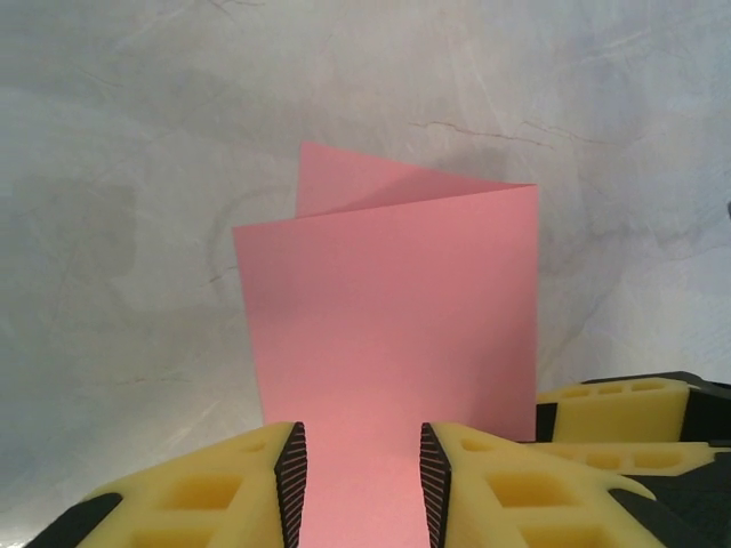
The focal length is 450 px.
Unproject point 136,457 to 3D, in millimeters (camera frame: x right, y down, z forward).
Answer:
(-51, 42, 102)

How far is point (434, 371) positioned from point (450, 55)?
3.99 inches

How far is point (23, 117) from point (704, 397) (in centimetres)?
19.4

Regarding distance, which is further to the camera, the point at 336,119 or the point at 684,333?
the point at 684,333

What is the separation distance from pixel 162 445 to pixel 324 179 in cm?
7.8

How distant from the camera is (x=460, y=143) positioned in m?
0.149

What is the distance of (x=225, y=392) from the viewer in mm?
112

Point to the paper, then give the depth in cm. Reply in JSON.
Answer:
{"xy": [388, 308], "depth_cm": 13.3}

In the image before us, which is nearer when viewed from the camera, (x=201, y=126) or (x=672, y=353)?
(x=201, y=126)

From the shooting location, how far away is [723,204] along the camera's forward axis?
273mm

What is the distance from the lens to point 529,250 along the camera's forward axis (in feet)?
0.464

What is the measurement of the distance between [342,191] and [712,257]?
264 millimetres

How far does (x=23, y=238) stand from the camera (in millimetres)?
87

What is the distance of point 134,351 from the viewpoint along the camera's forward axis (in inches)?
3.93

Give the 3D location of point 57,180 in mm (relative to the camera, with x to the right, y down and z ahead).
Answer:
(-61, -19, 90)

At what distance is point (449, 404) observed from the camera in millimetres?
141

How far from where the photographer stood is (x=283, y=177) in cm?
11.6

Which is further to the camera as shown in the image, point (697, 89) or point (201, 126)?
point (697, 89)
